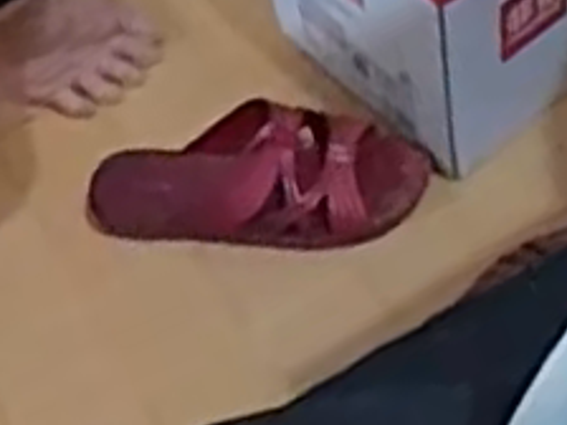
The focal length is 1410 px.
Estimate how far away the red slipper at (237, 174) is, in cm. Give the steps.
Edge pixels: (101, 163), (428, 185)
Actual size across the view ≈ 23.4 cm
Apparent size = √((428 − 101)² + (185 − 163)²) = 328 px
Distance from the camera = focal length × actual size / apparent size = 1410 × 23.4 / 328 = 100.6 cm
